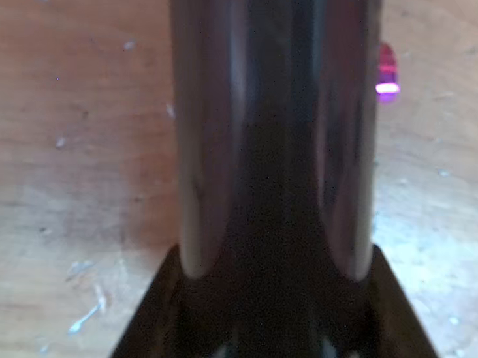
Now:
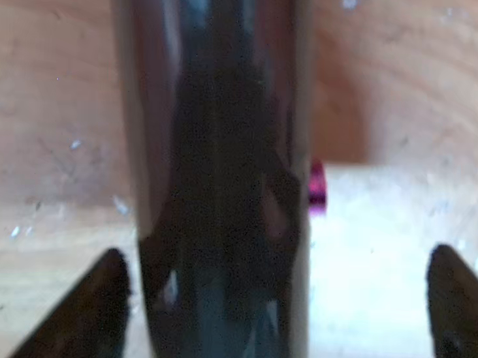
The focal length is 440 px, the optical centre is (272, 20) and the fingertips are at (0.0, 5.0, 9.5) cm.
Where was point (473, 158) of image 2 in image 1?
out of view
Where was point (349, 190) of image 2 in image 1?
[415, 103]
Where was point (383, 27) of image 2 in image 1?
out of view
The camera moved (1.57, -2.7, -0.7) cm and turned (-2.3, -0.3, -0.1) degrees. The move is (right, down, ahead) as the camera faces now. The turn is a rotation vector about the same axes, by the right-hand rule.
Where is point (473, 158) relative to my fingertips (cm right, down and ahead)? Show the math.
Match in image 1: out of view, so can't triangulate
Depth ≈ 11.9 cm
Right of the camera ≈ 5.4 cm
Down from the camera ≈ 3.5 cm
Offset = (right, down, depth) - fingertips = (5.4, 3.5, 11.9) - (0.0, 5.0, 9.5) = (5.4, -1.5, 2.4) cm
Between the fingers? no
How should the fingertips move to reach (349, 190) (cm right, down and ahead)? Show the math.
Match in image 1: (415, 103)
Lens distortion: small
Corrected for the turn = (415, 103) rotated by (2.3, 0.3, 0.1) degrees = (416, 85)
Disparity in y = 85 - 190 = -105 px
Pixels from centre = 85 - 20 = 65 px
Depth = (focal length · move down - pixels from centre · move ahead) / disparity = (440 · (-2.7) - 65 · (-0.7)) / (-105) = (-1188 - (-45.5)) / (-105) = -1142.5 / (-105) = 10.9 cm
Right of the camera ≈ 1.9 cm
Down from the camera ≈ 4.0 cm
Offset = (right, down, depth) - fingertips = (1.9, 4.0, 10.9) - (0.0, 5.0, 9.5) = (1.9, -1.0, 1.4) cm
Between the fingers? no
